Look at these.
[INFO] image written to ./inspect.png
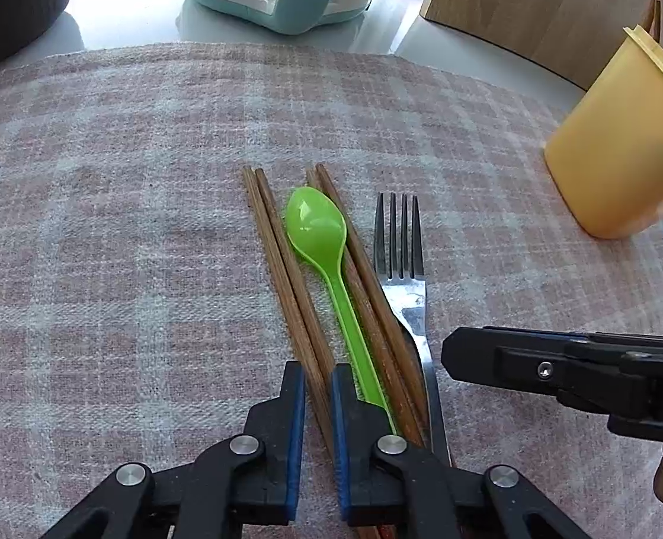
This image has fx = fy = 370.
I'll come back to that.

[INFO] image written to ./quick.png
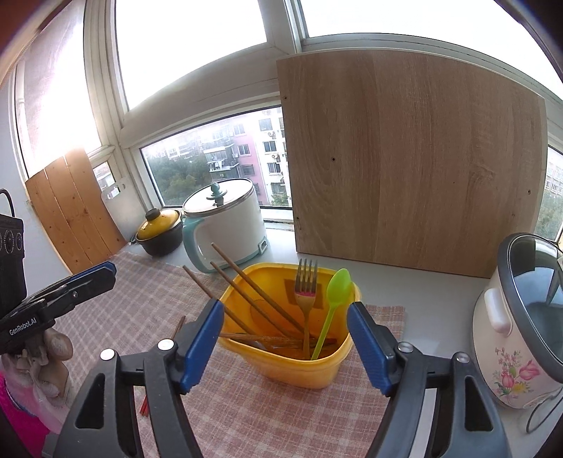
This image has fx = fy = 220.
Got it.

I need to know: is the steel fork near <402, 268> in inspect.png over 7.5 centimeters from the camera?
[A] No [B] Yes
[B]

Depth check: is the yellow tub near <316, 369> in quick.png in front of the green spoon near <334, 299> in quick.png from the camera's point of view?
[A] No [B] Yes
[B]

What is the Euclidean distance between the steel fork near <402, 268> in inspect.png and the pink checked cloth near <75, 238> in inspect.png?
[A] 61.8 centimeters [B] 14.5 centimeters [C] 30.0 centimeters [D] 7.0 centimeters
[B]

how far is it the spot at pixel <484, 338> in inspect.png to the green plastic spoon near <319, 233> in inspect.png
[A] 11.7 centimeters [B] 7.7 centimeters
[B]

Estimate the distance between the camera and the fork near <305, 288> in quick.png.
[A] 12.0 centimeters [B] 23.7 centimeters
[B]

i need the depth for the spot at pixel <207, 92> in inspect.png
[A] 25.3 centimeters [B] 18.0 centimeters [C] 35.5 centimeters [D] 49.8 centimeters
[B]

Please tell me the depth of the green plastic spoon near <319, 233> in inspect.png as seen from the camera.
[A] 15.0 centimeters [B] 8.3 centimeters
[A]

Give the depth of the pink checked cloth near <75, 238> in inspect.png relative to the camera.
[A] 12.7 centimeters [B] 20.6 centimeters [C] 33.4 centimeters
[A]

